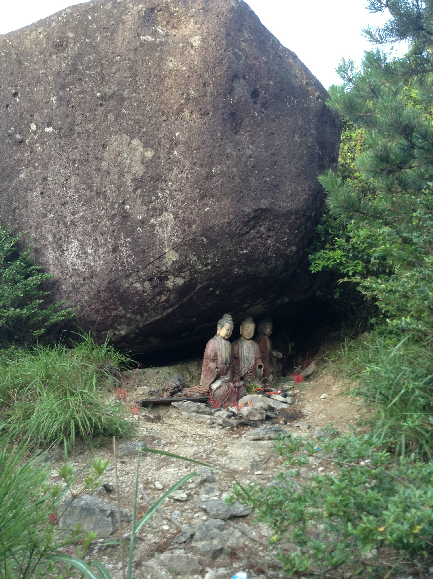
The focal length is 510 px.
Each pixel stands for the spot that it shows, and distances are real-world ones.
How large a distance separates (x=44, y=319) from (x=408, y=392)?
3549mm

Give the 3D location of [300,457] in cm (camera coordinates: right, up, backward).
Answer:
(43, -86, -262)

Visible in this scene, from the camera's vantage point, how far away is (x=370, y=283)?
3906 millimetres

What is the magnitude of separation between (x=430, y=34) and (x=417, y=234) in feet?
5.60

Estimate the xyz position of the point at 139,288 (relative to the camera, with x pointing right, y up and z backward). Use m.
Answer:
(-0.76, 0.01, -5.02)

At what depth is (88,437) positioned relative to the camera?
12.2ft

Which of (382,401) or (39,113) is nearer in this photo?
(382,401)

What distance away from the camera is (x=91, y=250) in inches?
201

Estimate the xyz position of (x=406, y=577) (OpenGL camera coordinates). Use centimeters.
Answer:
(82, -125, -221)

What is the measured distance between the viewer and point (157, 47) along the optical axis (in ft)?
16.6

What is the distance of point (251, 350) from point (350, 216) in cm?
177

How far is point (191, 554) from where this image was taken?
2498 millimetres

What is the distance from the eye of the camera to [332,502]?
1995 millimetres

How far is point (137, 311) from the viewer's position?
514cm

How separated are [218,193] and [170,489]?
3.34 metres

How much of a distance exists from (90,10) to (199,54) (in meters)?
1.36

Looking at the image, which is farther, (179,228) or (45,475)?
(179,228)

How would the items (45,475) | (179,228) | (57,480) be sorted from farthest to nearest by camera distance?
(179,228), (57,480), (45,475)

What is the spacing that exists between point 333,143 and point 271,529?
4492 mm

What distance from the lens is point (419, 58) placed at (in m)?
4.11

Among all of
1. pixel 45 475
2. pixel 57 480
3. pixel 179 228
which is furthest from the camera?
pixel 179 228

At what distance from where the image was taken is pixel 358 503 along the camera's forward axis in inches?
79.6
